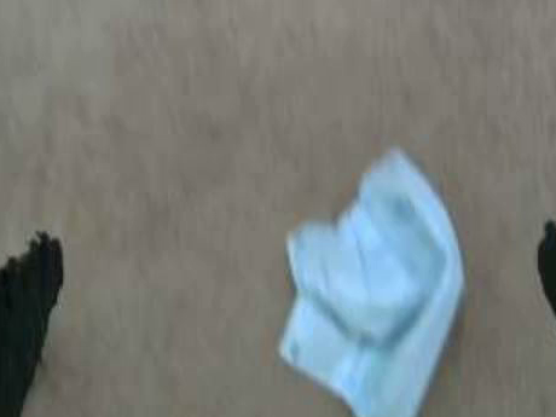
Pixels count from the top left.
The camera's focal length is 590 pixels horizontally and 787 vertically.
The span of the tissue @ 375,289 from edge to edge is 103 millimeters.
The estimated depth of the tissue @ 375,289 from the camera is 339 millimeters.
